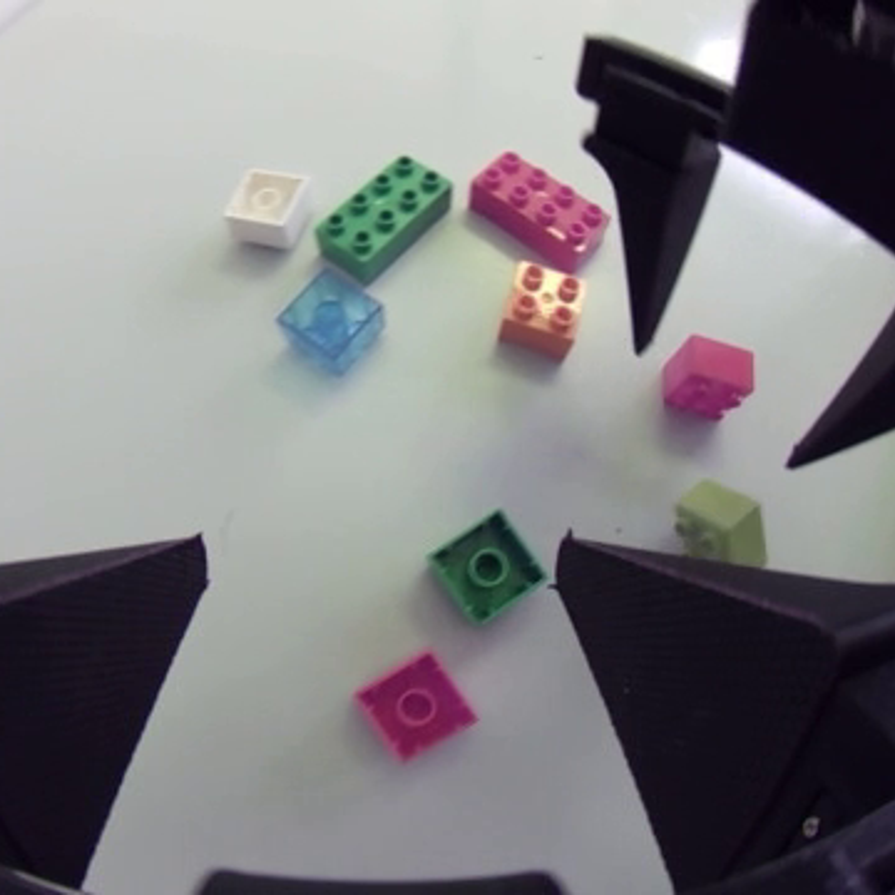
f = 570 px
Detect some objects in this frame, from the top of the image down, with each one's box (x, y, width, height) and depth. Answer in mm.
1. pink toy brick: [470, 152, 139, 121], 238 mm
2. green toy brick: [316, 157, 136, 126], 242 mm
3. white toy brick: [224, 169, 87, 80], 250 mm
4. orange toy brick: [500, 261, 84, 99], 223 mm
5. translucent blue toy brick: [278, 271, 107, 104], 224 mm
6. pink toy brick: [661, 336, 92, 84], 196 mm
7. green toy brick: [676, 480, 90, 87], 170 mm
8. green toy brick: [430, 512, 114, 112], 191 mm
9. pink toy brick: [356, 651, 121, 110], 173 mm

